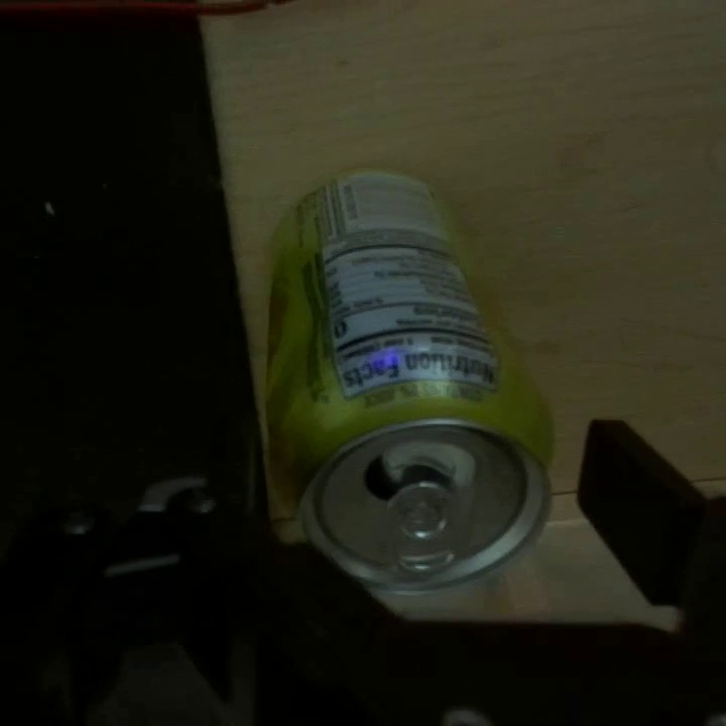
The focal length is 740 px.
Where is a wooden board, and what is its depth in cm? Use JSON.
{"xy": [674, 149], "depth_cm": 23.5}
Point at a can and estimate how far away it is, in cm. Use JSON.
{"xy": [404, 406], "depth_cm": 15.0}
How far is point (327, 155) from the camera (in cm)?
23.9
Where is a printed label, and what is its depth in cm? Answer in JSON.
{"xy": [408, 336], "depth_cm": 16.3}
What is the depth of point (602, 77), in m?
0.221
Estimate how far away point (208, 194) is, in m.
0.249
